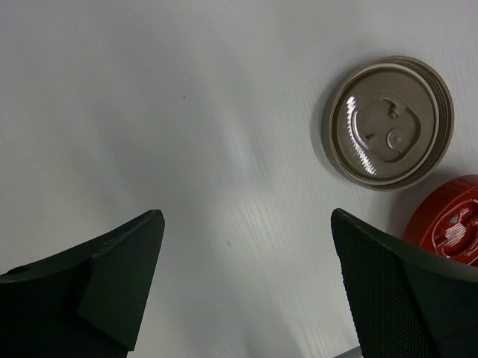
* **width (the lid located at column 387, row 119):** 116 millimeters.
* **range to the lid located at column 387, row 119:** 260 millimeters.
